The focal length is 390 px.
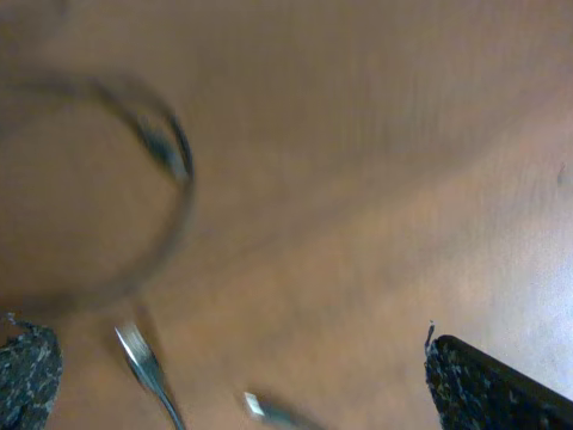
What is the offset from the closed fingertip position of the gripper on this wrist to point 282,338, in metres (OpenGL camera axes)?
(0.006, -0.038, -0.131)

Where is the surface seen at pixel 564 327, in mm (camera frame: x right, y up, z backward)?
(161, -66, -238)

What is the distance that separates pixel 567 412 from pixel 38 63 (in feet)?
1.033

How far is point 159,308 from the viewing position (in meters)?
0.224

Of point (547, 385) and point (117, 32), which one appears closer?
point (547, 385)

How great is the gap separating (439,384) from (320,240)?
144mm

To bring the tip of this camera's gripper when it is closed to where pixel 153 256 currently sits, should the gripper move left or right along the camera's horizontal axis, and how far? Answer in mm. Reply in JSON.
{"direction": "left", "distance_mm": 72}

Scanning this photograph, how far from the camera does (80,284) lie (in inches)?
8.79

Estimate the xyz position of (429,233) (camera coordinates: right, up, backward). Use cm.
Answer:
(8.6, -1.1, -24.4)

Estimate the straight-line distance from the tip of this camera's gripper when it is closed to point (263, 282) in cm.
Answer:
13.7

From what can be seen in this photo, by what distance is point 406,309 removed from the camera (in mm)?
234

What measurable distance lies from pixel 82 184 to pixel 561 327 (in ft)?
0.988

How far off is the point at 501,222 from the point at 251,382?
17.9 centimetres

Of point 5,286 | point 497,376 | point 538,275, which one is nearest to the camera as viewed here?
point 497,376

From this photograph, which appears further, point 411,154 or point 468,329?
point 411,154

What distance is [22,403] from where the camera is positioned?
0.251 ft

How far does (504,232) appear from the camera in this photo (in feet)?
0.812

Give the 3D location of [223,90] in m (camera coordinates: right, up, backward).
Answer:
(-0.042, 0.083, -0.255)

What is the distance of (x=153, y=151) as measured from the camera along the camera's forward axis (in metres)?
0.243

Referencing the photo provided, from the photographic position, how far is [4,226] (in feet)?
0.745

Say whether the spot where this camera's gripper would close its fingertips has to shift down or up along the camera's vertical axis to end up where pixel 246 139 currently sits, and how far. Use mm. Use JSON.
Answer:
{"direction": "up", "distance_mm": 83}

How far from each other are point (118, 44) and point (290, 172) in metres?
0.150

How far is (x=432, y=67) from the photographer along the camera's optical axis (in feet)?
0.880

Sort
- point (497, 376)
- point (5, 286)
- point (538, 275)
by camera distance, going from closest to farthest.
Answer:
1. point (497, 376)
2. point (5, 286)
3. point (538, 275)

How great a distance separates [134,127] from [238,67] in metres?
0.080

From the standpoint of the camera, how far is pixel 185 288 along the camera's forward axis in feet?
0.746

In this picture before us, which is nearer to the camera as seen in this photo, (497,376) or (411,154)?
(497,376)
